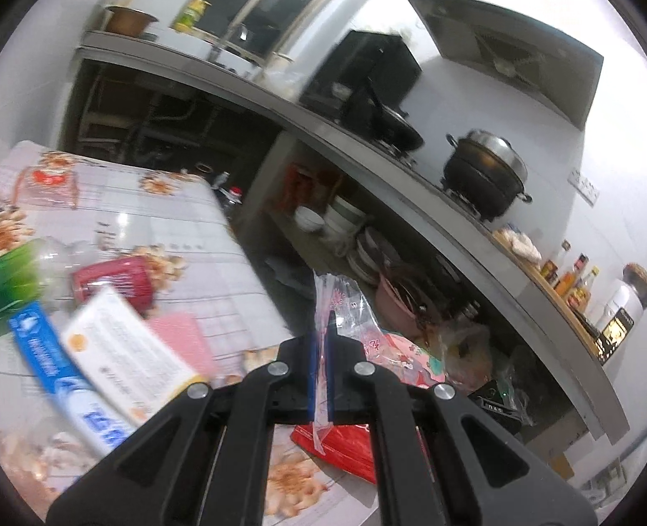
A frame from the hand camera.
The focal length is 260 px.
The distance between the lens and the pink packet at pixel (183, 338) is 9.0 inches.
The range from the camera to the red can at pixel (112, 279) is 7.2 inches.
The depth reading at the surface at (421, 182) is 23.0 inches.
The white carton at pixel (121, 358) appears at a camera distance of 5.5 inches.
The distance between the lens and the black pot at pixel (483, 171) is 24.5 inches.
